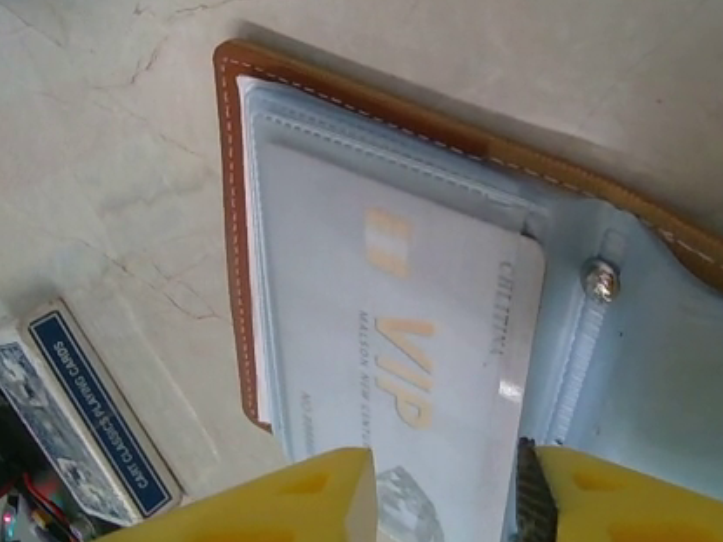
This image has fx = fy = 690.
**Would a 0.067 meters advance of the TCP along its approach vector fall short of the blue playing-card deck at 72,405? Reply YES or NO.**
YES

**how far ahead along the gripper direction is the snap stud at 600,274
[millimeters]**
13 millimeters

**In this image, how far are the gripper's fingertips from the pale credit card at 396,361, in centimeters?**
3.3 centimeters

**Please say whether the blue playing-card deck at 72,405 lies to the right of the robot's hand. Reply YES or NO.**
NO

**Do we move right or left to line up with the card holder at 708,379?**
Right

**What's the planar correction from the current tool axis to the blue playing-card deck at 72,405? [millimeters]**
133 millimeters to the left, then 93 millimeters down

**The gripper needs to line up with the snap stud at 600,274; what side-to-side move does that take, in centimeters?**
2.1 centimeters to the right

